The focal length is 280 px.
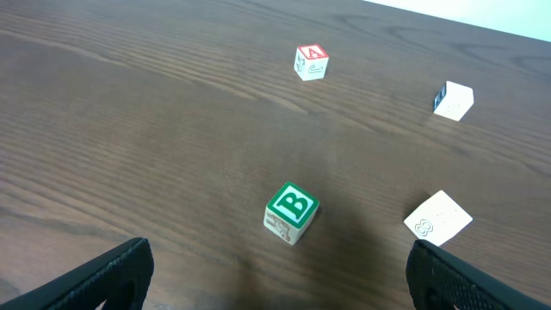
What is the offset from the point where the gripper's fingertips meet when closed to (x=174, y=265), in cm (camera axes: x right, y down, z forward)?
(-7.3, 4.5, 10.2)

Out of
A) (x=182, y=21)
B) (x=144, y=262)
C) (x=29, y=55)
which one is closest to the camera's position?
(x=144, y=262)

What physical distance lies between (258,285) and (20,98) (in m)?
0.299

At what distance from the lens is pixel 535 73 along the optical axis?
0.423 metres

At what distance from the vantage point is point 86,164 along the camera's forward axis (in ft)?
0.788

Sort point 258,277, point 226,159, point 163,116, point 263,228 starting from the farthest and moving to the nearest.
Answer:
point 163,116 → point 226,159 → point 263,228 → point 258,277

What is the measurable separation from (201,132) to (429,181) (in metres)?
0.228

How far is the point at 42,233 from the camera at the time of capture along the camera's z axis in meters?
0.201

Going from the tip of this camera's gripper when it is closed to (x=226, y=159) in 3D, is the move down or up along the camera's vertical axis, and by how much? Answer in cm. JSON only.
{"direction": "up", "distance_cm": 3.0}

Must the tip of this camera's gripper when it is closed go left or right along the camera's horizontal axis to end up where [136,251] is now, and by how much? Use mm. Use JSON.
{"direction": "left", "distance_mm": 43}

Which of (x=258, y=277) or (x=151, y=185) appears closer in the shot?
(x=258, y=277)

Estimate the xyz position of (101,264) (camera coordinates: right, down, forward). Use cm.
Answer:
(-4.6, 2.8, 7.2)

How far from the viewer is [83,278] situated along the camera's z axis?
0.065 m

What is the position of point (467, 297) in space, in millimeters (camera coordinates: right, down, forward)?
(46, 34, 66)

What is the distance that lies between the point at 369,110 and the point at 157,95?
0.788 feet

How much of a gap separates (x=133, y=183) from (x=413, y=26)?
498 mm

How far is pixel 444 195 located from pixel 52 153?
33.4cm

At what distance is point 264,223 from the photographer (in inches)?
8.69

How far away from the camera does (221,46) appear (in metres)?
0.374

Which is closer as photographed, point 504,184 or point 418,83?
point 504,184

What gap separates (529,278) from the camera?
0.724ft

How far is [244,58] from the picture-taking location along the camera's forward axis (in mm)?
363

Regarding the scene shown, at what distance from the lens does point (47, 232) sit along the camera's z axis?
0.202 m

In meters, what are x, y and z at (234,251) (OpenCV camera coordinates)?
(-0.032, 0.071, 0.209)

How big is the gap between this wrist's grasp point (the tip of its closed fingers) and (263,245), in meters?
0.124

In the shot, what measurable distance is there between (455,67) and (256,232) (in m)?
0.386

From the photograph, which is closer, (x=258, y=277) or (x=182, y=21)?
(x=258, y=277)
